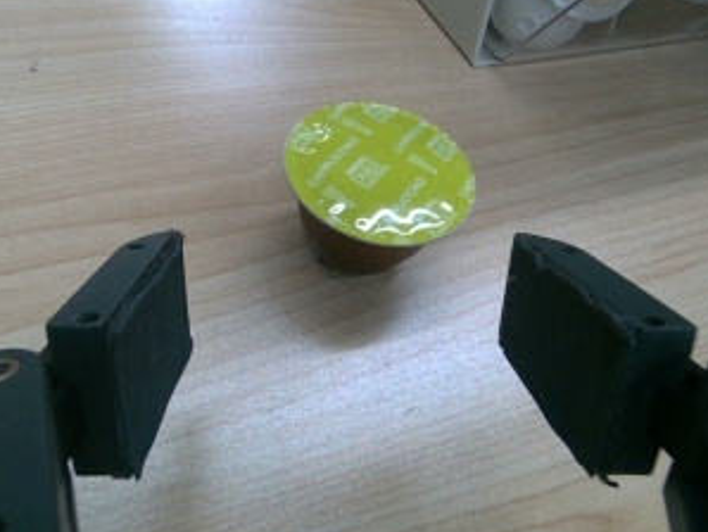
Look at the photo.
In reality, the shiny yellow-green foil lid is 5.3 centimeters wide.
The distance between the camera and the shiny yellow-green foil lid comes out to 13.6 centimeters.
